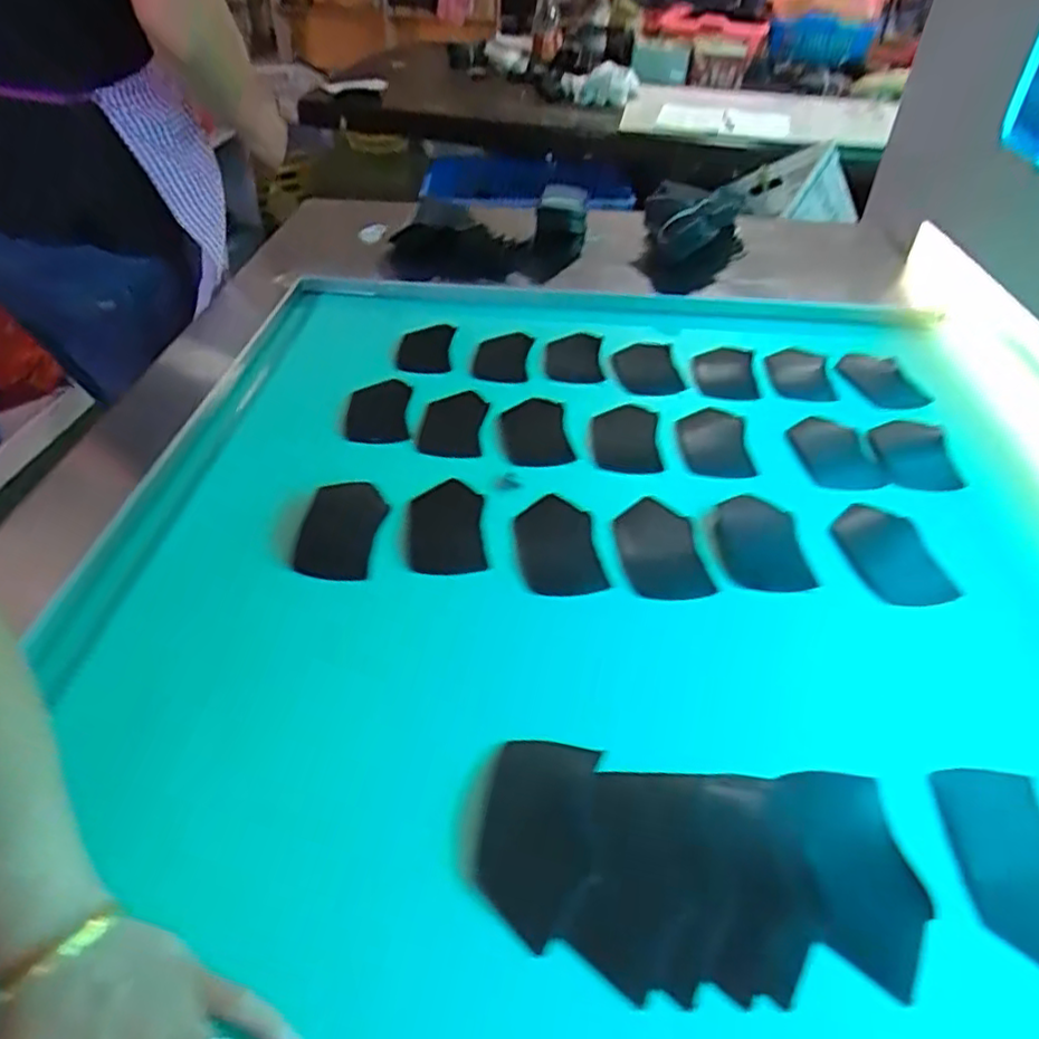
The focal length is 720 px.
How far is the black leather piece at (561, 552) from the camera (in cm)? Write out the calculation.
Edges: (543, 497), (571, 596)
Physical size ≈ 9.3 cm
Size in pixels = √((571 - 543)² + (596 - 497)²) = 103 px
Depth = focal length · physical size / size in pixels = 720 · 9.3 / 103 = 65.0 cm
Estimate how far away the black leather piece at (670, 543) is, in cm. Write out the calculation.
Edges: (643, 499), (683, 600)
Physical size ≈ 9.9 cm
Size in pixels = √((683 - 643)² + (600 - 499)²) = 109 px
Depth = focal length · physical size / size in pixels = 720 · 9.9 / 109 = 65.4 cm
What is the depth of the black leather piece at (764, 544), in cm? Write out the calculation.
Edges: (718, 505), (816, 586)
Physical size ≈ 11.7 cm
Size in pixels = √((816 - 718)² + (586 - 505)²) = 127 px
Depth = focal length · physical size / size in pixels = 720 · 11.7 / 127 = 66.3 cm
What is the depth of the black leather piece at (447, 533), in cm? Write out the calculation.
Edges: (448, 480), (448, 575)
Physical size ≈ 8.8 cm
Size in pixels = 575 - 480 = 95 px
Depth = focal length · physical size / size in pixels = 720 · 8.8 / 95 = 66.7 cm
